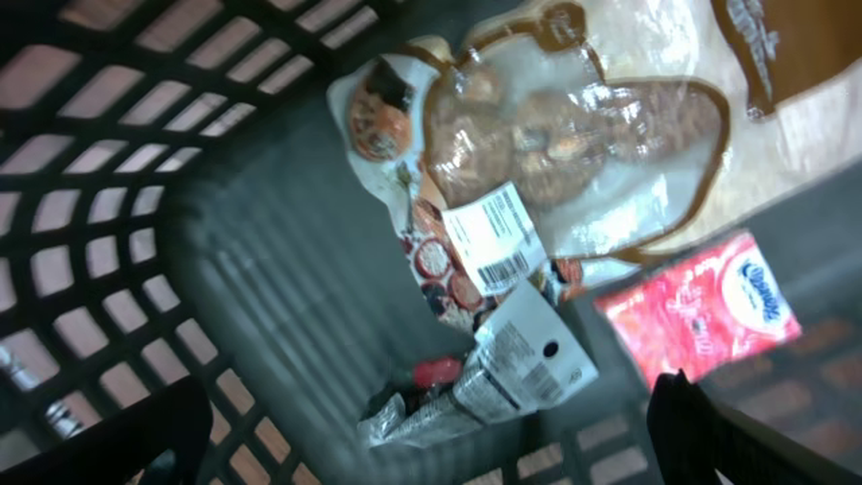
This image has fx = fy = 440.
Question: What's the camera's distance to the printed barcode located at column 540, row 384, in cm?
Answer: roughly 23.3 centimeters

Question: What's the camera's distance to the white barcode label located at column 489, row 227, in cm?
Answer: roughly 20.7 centimeters

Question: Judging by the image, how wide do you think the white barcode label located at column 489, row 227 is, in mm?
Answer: roughly 38 millimeters

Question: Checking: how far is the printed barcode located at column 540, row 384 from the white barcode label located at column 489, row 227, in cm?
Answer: roughly 9.2 centimeters

